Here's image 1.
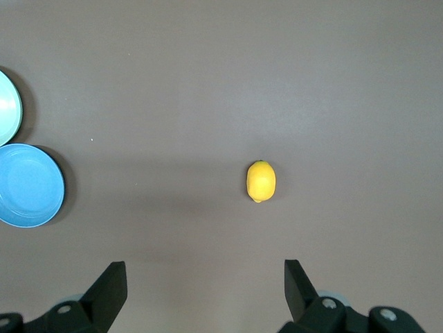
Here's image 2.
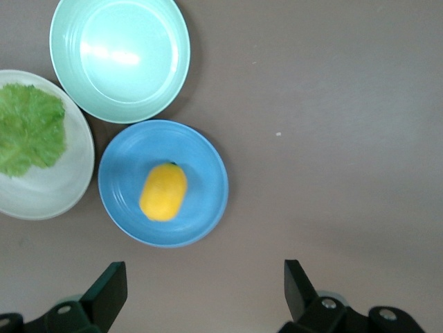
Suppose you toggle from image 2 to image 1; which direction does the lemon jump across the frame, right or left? right
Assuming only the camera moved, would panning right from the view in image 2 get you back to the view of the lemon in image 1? no
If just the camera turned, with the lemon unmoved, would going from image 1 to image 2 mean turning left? no
